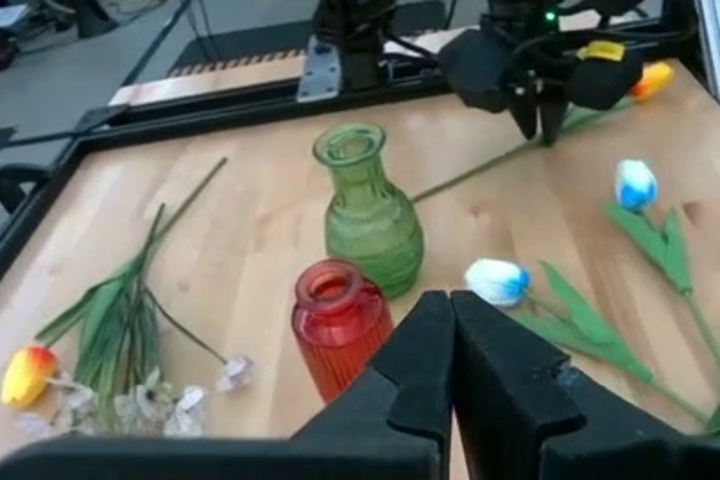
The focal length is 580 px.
Query: Estimate the straight-line distance from the gripper tips to the green stem at (x=686, y=294). (in inches)
Result: Looks like 14.2 in.
Query: What's the straight-line gap from fingertip to the thin stem at (x=162, y=308) in inches?
Result: The fingertips are 17.6 in from the thin stem at (x=162, y=308).
Query: Project the fingertip-to-green vase at (x=373, y=219) vector onto the approach axis: how long is it in inches?
Result: The green vase at (x=373, y=219): 11.6 in.
Query: What's the along-axis gap between the gripper tips and the red vase at (x=341, y=316) in inches?
Result: Roughly 6.5 in.
Query: On which side, left or right, of the fingers is the red vase at (x=341, y=316)?
Result: Hmm, left.
Query: With respect to the gripper, is the green vase at (x=373, y=219) located on the left or on the right?
Result: I'd say left.
